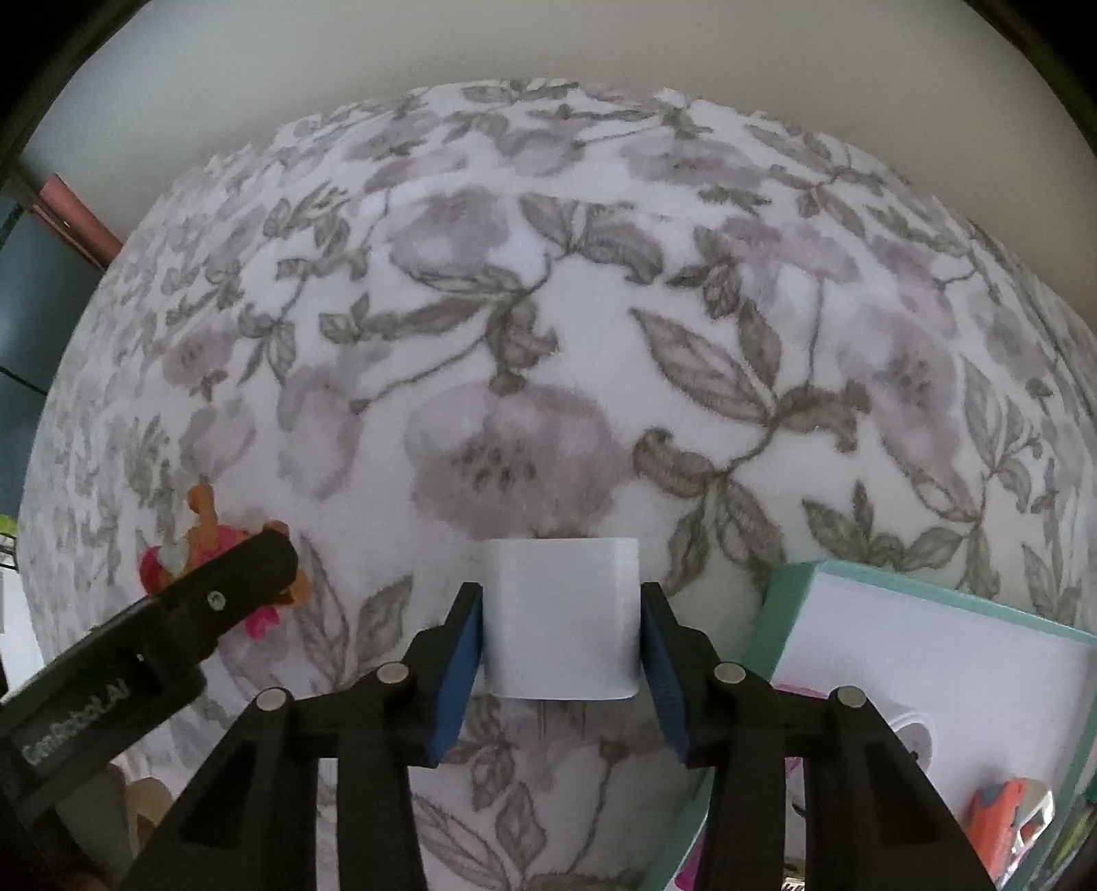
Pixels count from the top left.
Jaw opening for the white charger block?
about 4.0 centimetres
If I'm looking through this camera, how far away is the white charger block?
about 10.4 centimetres
